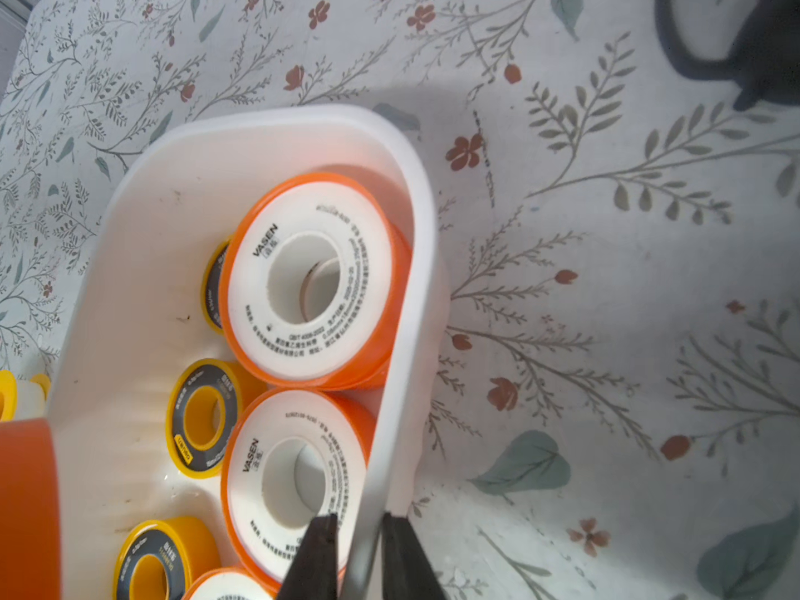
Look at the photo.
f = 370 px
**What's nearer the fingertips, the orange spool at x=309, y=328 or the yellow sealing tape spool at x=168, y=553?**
orange spool

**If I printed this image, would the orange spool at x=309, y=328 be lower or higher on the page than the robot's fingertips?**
higher

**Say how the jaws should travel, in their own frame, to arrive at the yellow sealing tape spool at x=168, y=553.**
left: 3.6 inches, down: 3.3 inches and forward: 2.0 inches

